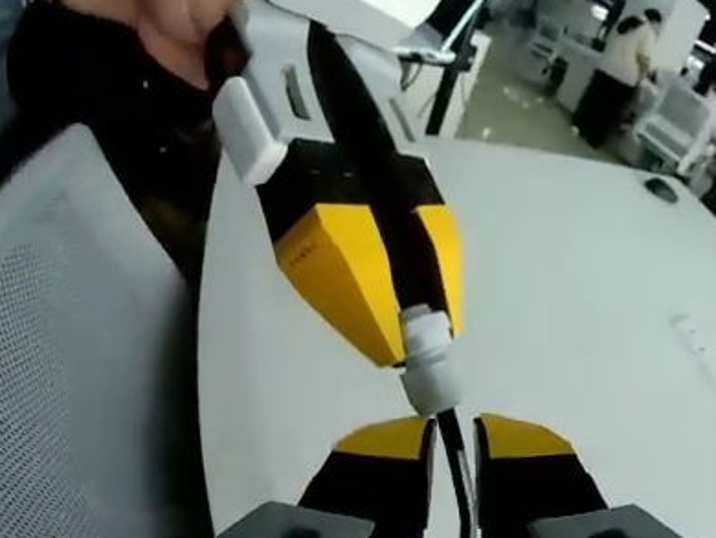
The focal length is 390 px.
Measured from the camera, the farther of pixel (525, 217) and pixel (549, 404) is pixel (525, 217).
Straight-line distance, pixel (525, 217) to pixel (478, 397): 316 mm.
The distance between the lens and pixel (551, 68) is 3580 mm.
